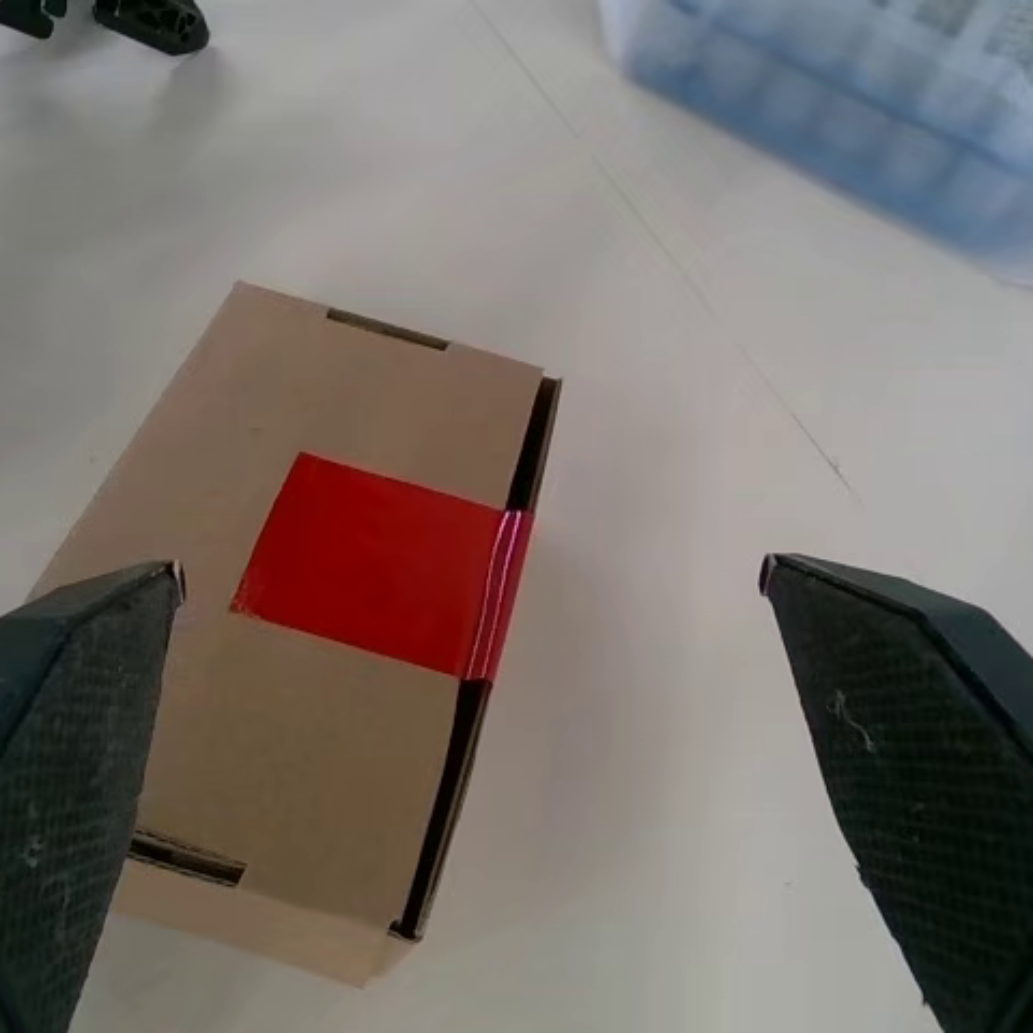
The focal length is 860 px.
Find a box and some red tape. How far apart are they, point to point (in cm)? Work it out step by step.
Box: pixel (338, 730), depth ≈ 15.8 cm
Red tape: pixel (379, 564), depth ≈ 18.2 cm
Gap in the image plane ≈ 3.0 cm
Depth gap = 18.2 − 15.8 = 2.4 cm
Straight-line distance = √(gap in the image plane² + depth gap²) = √(3.0² + 2.4²) = 3.8 cm
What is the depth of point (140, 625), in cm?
8.8
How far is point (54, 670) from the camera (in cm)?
6.9
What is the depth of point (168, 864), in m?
0.140
